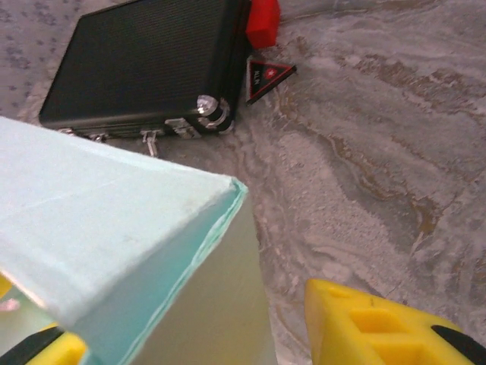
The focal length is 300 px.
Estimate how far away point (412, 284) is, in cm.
23.2
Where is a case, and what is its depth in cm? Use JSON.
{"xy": [150, 68], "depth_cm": 35.6}
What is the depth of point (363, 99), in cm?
30.3
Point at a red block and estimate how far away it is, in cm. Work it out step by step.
Position in the image: (263, 20)
Endpoints: (248, 21), (277, 26)
Span in the image = √((277 − 248)² + (26 − 21)²) = 29 px
True span ≈ 3.8 cm
Distance = focal length × true span ÷ span in the image = 300 × 3.8 ÷ 29 = 39.3 cm
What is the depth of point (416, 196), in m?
0.252
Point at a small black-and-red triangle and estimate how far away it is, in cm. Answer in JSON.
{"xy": [266, 75], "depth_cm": 35.5}
